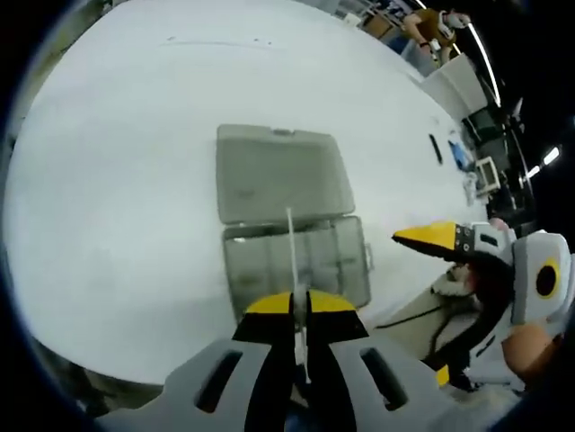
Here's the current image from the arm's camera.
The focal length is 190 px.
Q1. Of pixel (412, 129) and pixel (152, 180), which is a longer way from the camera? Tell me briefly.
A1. Pixel (412, 129) is the farther one.

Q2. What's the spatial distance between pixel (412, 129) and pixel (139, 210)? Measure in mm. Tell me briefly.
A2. I get 665 mm.

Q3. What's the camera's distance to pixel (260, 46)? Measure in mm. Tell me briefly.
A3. Somewhere near 295 mm.

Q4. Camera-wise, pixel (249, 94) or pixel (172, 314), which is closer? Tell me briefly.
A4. Pixel (172, 314) is closer to the camera.

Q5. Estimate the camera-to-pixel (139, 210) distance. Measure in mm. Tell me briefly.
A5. 165 mm or so.

